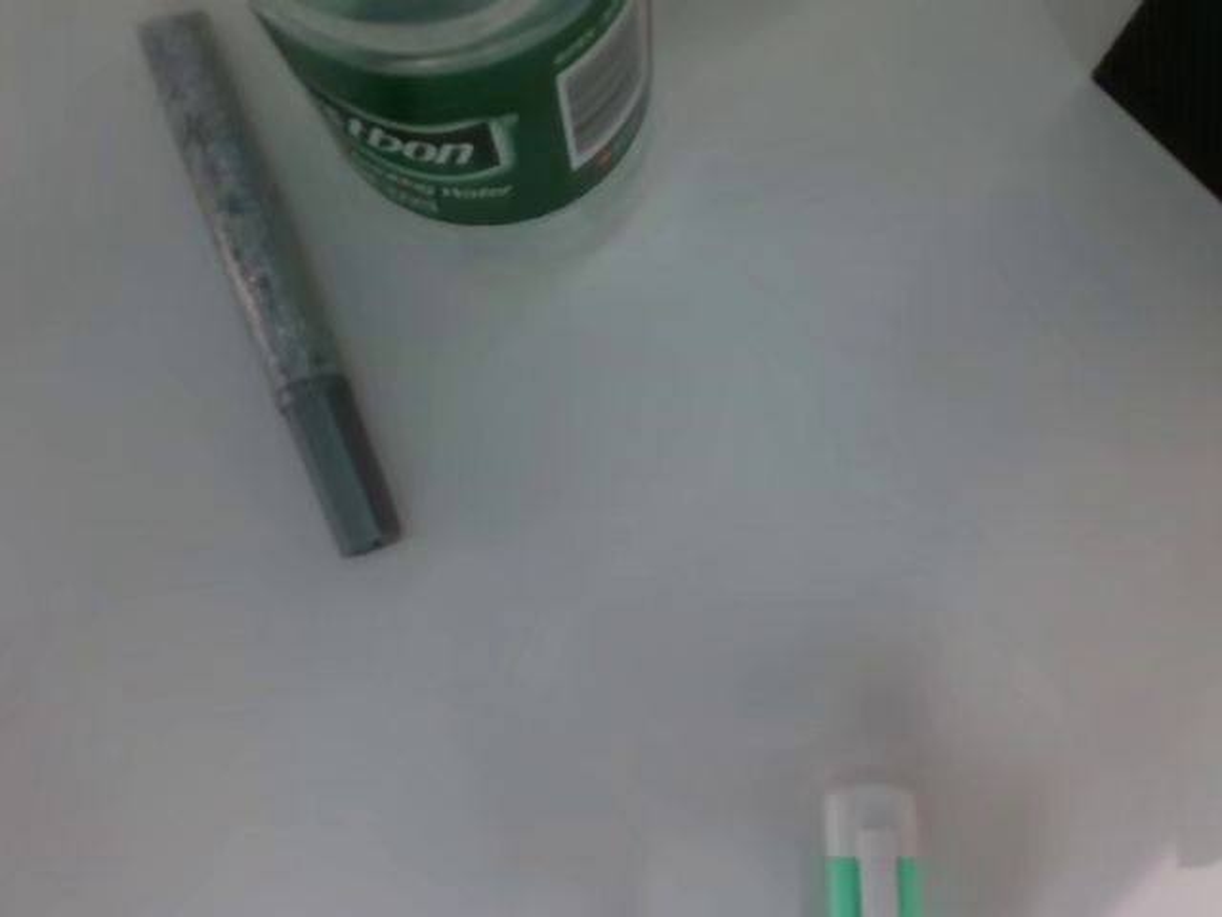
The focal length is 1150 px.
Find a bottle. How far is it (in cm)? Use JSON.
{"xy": [485, 113], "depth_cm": 15.7}
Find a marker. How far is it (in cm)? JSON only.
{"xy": [235, 190], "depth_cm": 21.6}
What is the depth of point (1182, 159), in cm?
22.1
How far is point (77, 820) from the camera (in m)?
0.209
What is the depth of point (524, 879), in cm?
20.6
